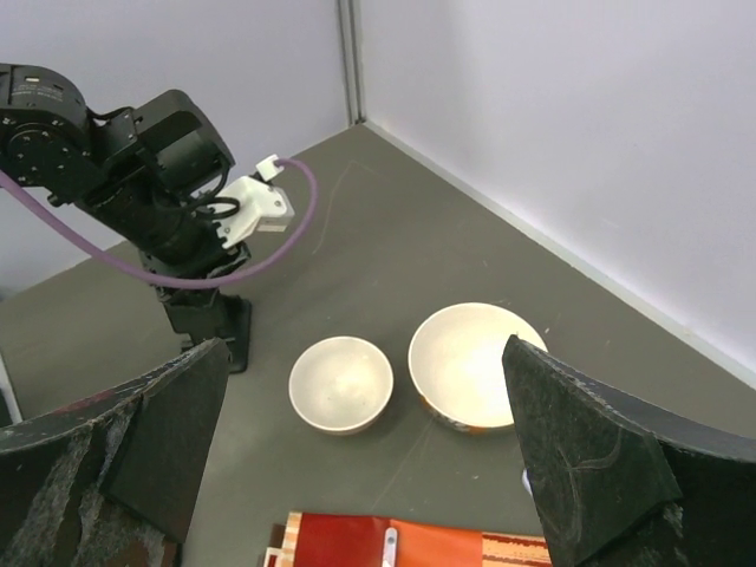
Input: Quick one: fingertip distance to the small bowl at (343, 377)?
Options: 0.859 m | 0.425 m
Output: 0.425 m
